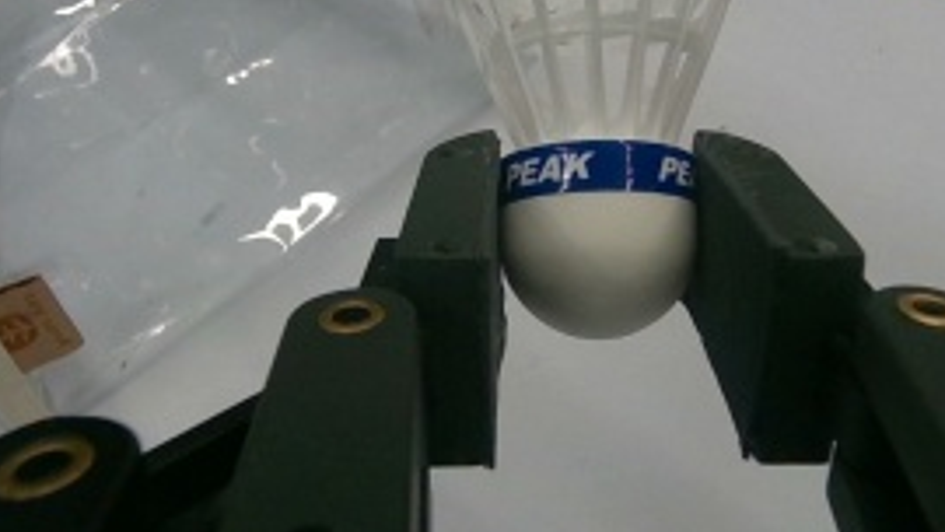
Looking at the small tan tag, how wide is it? Use millimeters. Just the number. -> 18
Looking at this photo, what's the depth of the small tan tag? Use millimeters. Just the number. -> 210
